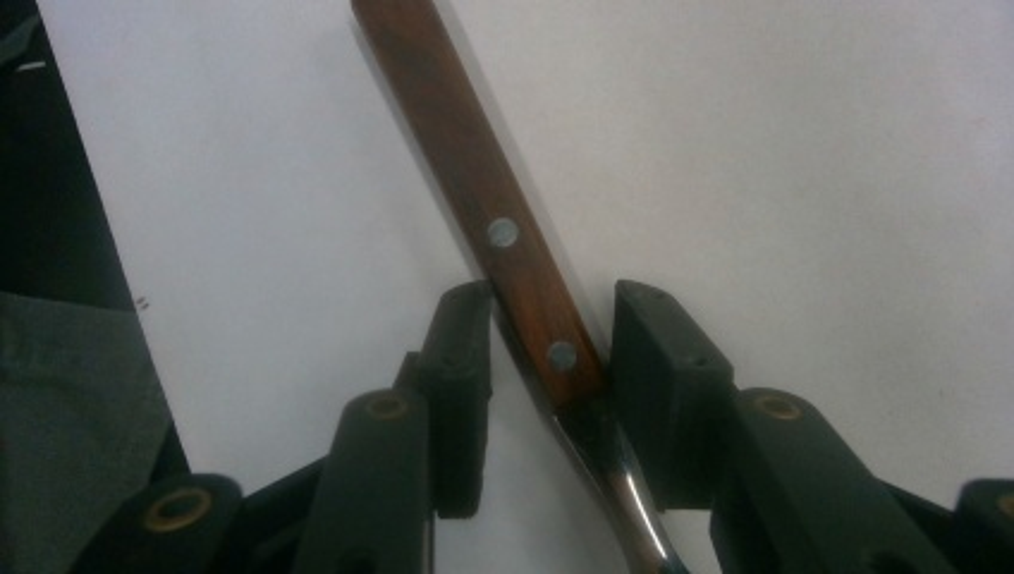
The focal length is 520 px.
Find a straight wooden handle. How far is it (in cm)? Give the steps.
Position in the image: (402, 27)
Endpoints: (452, 207), (515, 177)
Size in the image = sqrt((515 - 452)**2 + (207 - 177)**2) = 70 px
True size ~ 1.4 cm
Depth = focal length * true size / size in the image = 520 * 1.4 / 70 = 10.4 cm
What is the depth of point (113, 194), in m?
0.119
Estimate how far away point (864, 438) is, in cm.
10.8
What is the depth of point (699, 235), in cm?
11.2
